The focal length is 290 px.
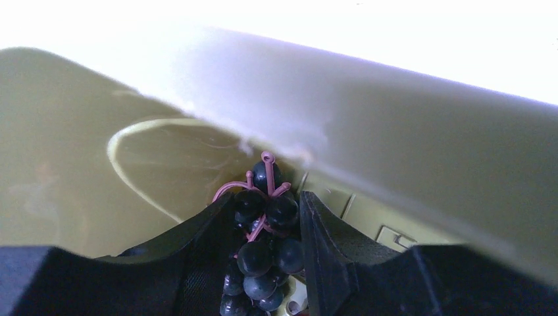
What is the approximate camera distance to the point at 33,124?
7.7 centimetres

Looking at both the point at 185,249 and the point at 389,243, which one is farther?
the point at 389,243

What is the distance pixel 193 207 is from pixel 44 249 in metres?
0.131

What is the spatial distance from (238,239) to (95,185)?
80 millimetres

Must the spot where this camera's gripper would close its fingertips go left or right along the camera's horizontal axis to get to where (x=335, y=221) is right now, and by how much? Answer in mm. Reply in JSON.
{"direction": "right", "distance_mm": 26}

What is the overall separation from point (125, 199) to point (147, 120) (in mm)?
50

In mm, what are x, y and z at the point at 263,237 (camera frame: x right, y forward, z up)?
(-10, 160, -42)

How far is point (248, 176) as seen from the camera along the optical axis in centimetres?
16.2

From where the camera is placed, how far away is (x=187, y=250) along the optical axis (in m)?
0.073

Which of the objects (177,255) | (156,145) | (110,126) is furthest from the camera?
(156,145)

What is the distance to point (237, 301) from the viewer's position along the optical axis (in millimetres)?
167

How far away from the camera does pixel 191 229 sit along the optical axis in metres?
0.092

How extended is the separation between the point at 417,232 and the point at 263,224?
81 millimetres

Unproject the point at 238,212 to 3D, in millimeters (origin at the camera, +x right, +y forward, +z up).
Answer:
(-23, 154, -27)

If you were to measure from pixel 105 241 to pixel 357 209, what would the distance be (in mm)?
129

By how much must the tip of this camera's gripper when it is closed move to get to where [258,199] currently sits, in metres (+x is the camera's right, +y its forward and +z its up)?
(-0.005, 0.007, -0.002)

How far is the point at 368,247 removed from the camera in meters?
0.076

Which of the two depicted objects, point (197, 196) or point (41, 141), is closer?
point (41, 141)

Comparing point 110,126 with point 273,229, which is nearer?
point 110,126

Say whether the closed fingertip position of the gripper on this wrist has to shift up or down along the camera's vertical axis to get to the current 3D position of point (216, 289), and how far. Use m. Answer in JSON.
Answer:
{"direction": "down", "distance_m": 0.027}

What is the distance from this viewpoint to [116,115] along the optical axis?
0.288 ft

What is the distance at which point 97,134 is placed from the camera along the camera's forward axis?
92 mm

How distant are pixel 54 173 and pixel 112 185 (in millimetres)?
23

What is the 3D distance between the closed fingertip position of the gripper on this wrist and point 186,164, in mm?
44

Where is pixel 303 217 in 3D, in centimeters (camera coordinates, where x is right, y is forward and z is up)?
(1.0, 12.7, -2.5)

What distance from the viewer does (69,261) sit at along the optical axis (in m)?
0.035

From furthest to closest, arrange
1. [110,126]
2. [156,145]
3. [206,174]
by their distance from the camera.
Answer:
[206,174] → [156,145] → [110,126]
